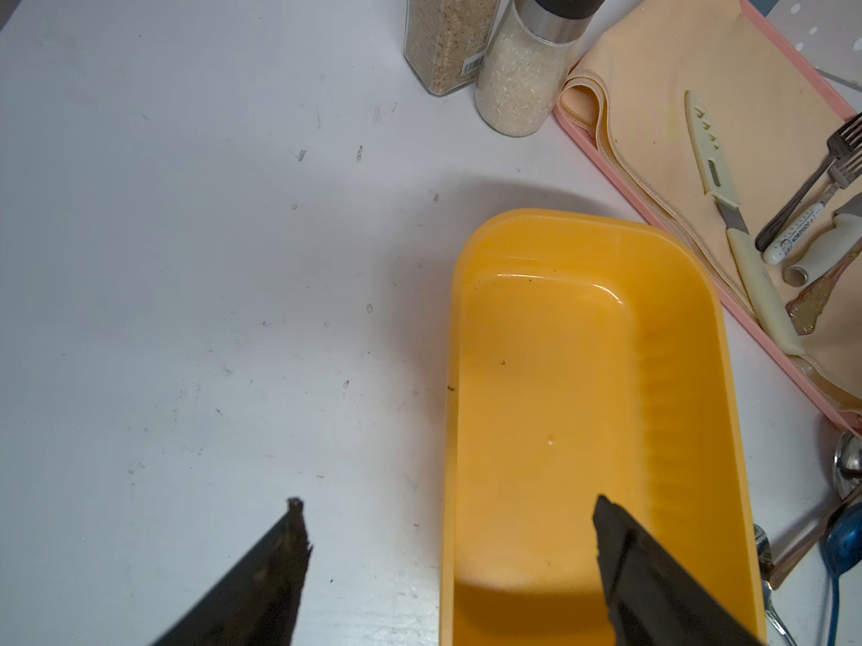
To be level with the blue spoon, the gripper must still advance 103 millimetres.
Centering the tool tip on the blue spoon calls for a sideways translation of 293 millimetres to the right.
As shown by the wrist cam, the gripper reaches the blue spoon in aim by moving down.
